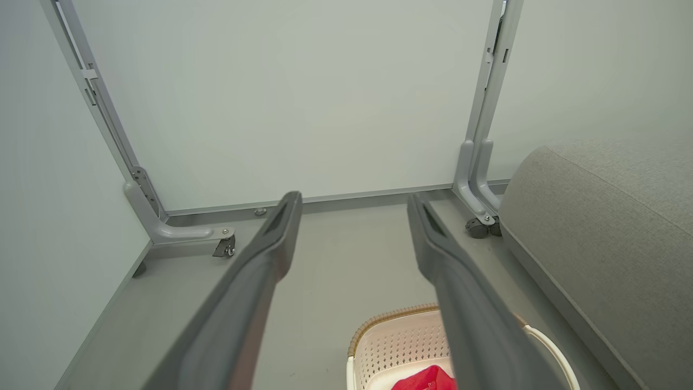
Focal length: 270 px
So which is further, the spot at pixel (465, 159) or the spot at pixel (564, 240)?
The spot at pixel (465, 159)
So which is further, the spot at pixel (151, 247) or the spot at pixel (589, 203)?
The spot at pixel (151, 247)
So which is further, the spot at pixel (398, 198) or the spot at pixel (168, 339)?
The spot at pixel (398, 198)
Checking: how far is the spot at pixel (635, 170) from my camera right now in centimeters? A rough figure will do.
44 cm
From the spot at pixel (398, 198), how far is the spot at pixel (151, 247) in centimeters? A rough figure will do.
79 cm
